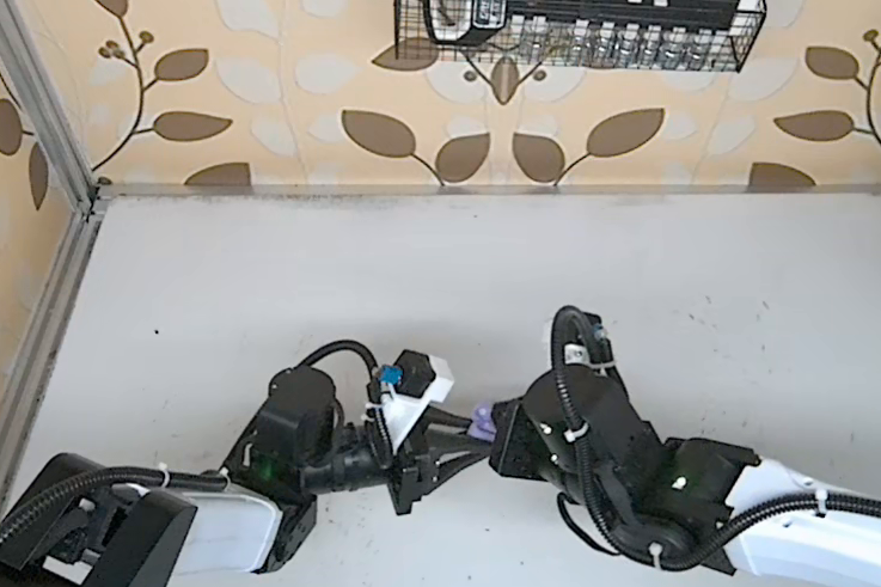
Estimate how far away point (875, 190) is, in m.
1.24
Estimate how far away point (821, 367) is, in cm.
104.0
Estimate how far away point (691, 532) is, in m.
0.58
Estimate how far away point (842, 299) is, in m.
1.11
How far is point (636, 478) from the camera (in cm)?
62.0
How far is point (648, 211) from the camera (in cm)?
121.4
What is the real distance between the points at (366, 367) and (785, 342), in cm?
56.3
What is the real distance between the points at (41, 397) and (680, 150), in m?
0.88
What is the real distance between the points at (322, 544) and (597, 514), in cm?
40.4
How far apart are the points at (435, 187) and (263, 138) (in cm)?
25.1
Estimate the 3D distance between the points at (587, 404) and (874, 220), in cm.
80.0
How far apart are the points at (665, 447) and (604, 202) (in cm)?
62.1
